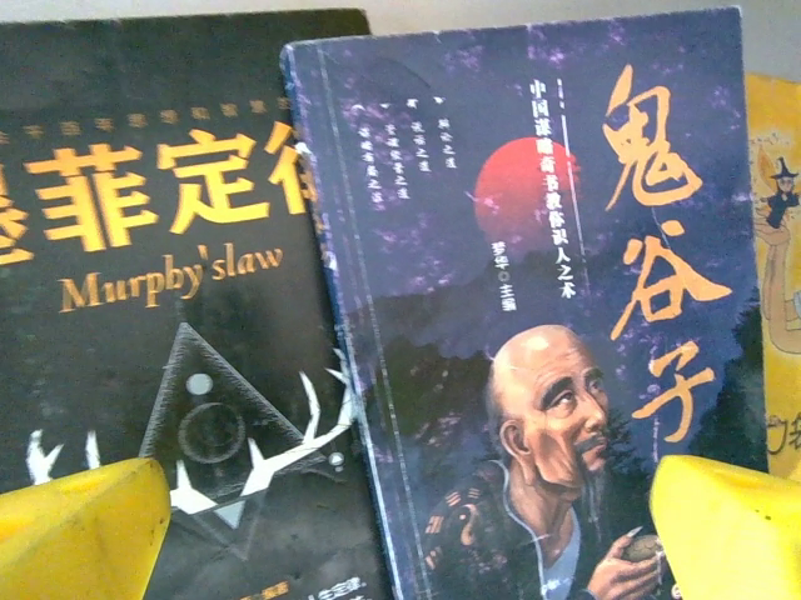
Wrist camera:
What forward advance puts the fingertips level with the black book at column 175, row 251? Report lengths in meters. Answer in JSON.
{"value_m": 0.059}
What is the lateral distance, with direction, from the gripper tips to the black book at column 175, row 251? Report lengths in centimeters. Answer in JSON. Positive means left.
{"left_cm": 6.4}
